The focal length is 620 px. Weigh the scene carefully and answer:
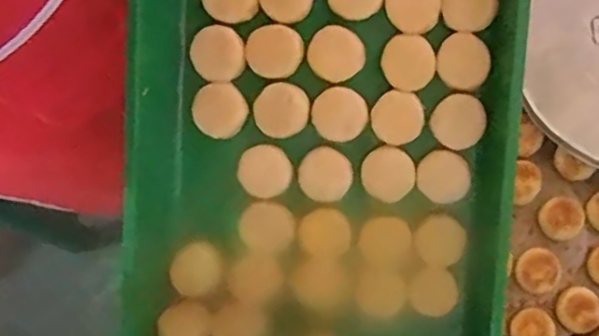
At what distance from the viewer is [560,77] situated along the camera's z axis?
525 mm

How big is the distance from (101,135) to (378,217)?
0.292 m

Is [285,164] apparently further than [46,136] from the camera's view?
No

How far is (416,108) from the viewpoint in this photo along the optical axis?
1.473ft

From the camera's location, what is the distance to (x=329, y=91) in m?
0.461

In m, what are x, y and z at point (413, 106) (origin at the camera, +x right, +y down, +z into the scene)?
(0.085, -0.045, 0.449)

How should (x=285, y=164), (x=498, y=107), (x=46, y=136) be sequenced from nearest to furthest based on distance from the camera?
(x=498, y=107)
(x=285, y=164)
(x=46, y=136)

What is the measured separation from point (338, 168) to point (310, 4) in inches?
4.74

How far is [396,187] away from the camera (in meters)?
0.460

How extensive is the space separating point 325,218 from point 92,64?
0.234m

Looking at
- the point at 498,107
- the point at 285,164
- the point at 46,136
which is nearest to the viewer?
the point at 498,107

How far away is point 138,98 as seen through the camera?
1.505 feet

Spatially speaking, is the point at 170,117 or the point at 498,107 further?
the point at 170,117

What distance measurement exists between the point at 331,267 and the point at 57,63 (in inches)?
10.32

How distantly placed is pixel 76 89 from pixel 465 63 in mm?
319

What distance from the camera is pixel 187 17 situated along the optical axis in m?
0.478

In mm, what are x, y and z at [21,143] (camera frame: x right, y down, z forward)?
(-223, -20, 553)

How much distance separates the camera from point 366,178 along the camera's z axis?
0.462 meters

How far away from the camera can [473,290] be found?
0.438m

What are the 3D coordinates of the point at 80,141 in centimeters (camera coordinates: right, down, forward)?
(-19.3, -2.4, 60.3)

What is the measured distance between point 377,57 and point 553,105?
0.604 ft

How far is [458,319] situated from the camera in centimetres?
49.8
